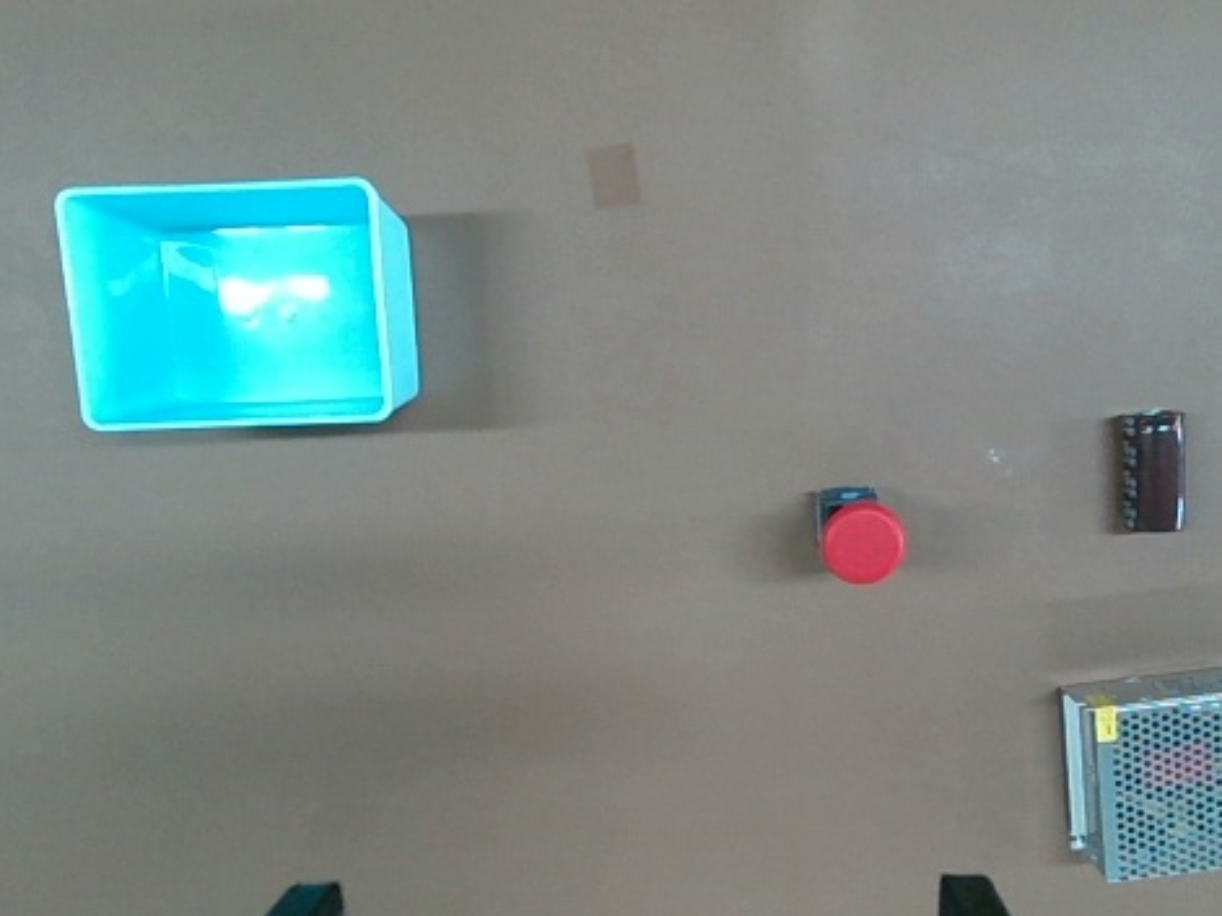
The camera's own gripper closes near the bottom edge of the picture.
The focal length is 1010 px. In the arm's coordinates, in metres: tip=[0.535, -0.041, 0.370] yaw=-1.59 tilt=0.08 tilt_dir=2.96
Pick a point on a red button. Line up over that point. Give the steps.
Red button: at (862, 543)
Where the gripper would land: (701, 523)
Offset right in the picture ~ 0.076 m
Offset up in the picture ~ 0.001 m
Picture right, in the arm's axes = (cos(yaw), sin(yaw)) = (cos(-1.59), sin(-1.59)) = (-0.019, -1.000)
Picture up, in the arm's axes = (-sin(yaw), cos(yaw)) = (1.000, -0.019)
Move = offset right * picture right + offset up * picture up = 0.076 * (-0.019, -1.000) + 0.001 * (1.000, -0.019) = (0.000, -0.076) m
Target = tip + move = (0.535, -0.041) + (0.000, -0.076) = (0.535, -0.117) m
Distance to move = sqrt(0.000**2 + (-0.076)**2) = 0.076 m
Already lined up (within 0.02 m)? 0.076 >= 0.02, so no
